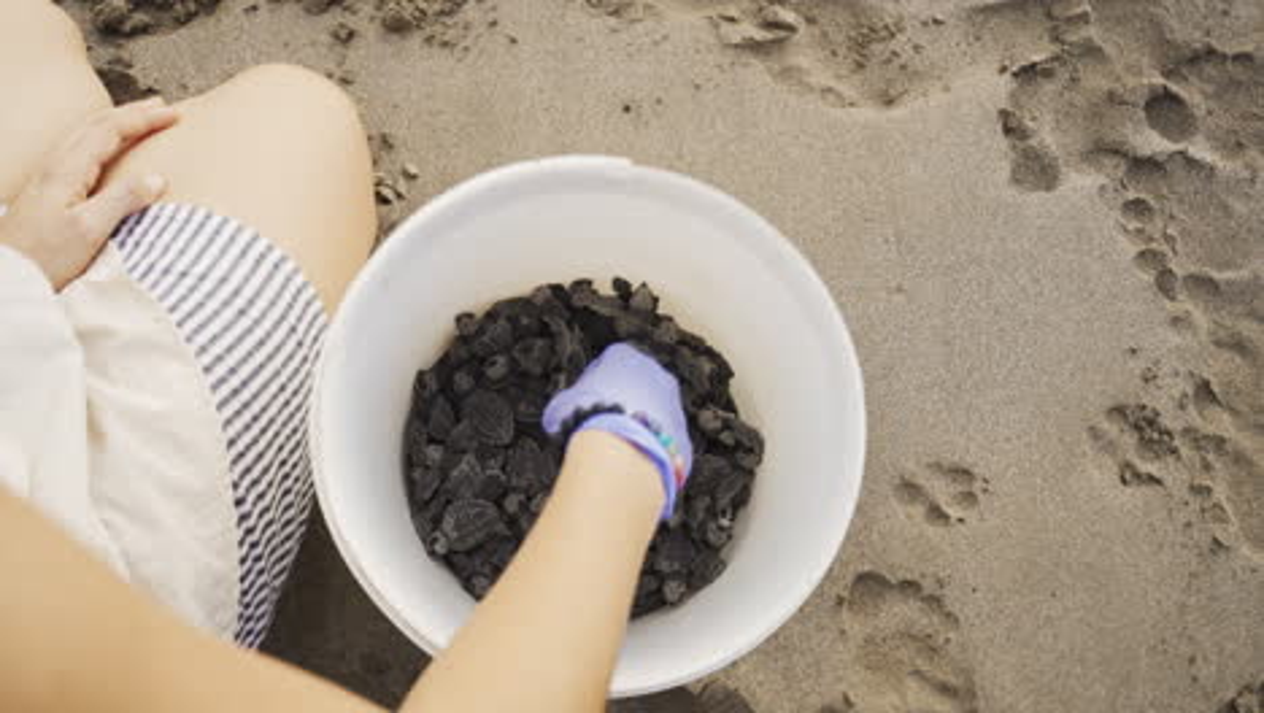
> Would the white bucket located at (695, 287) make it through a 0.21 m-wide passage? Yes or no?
No
